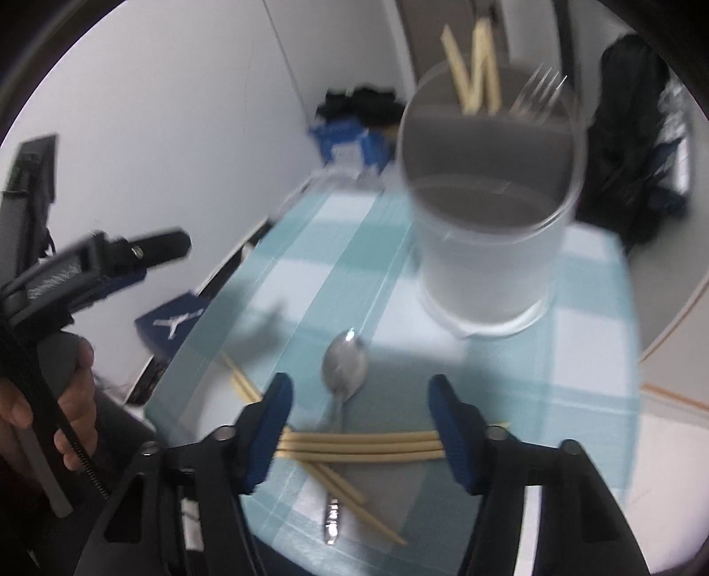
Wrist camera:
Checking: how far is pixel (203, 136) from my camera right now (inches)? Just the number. 27.9
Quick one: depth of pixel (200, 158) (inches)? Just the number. 29.0
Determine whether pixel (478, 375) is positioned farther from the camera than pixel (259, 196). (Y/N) N
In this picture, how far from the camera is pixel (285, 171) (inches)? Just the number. 42.8
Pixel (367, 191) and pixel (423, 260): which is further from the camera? pixel (367, 191)
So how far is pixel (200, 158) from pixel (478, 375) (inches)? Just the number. 40.7
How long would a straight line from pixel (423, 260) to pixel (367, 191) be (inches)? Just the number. 37.3
